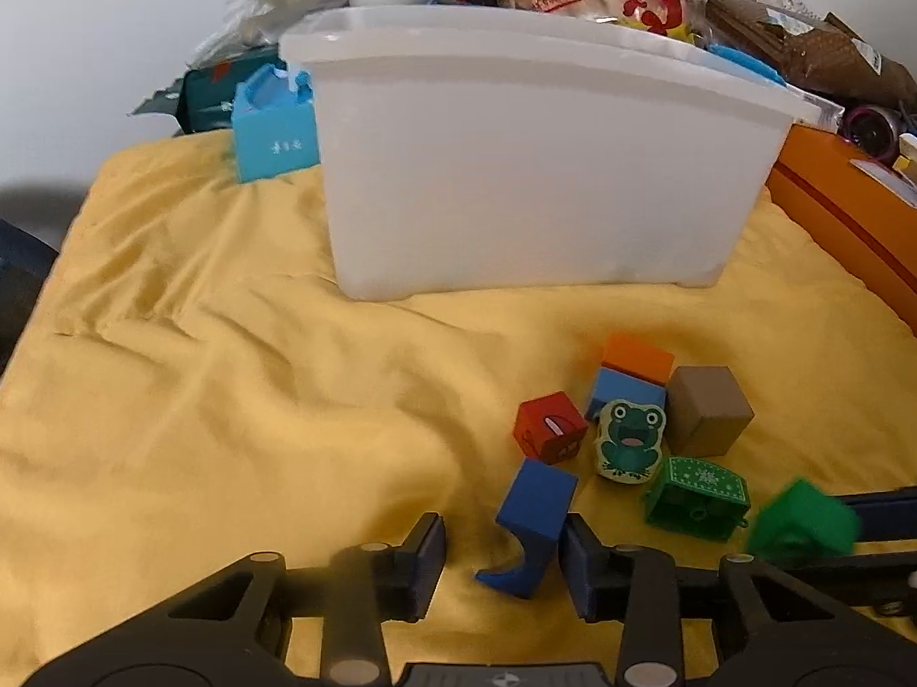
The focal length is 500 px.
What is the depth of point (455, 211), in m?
0.224
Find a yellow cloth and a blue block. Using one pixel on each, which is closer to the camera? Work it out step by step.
Yellow cloth: pixel (233, 405), depth: about 19.1 cm
Blue block: pixel (532, 520), depth: about 14.2 cm
Depths: 14.2 < 19.1
Answer: blue block
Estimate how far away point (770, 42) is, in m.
0.354
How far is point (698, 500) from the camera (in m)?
0.173
